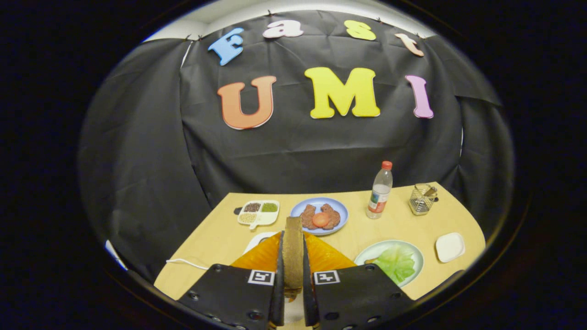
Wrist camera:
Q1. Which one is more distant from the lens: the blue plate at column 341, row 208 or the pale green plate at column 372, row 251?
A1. The blue plate.

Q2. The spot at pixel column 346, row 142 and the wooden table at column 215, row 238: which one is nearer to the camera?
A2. The wooden table at column 215, row 238.

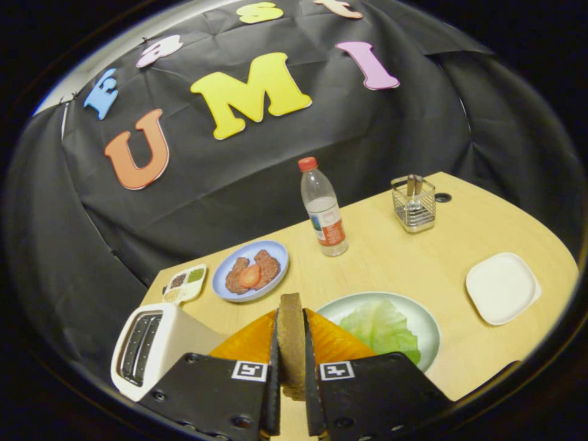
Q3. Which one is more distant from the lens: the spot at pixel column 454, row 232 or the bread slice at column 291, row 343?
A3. The spot at pixel column 454, row 232.

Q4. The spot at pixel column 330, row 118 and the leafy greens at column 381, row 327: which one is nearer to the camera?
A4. The leafy greens at column 381, row 327.

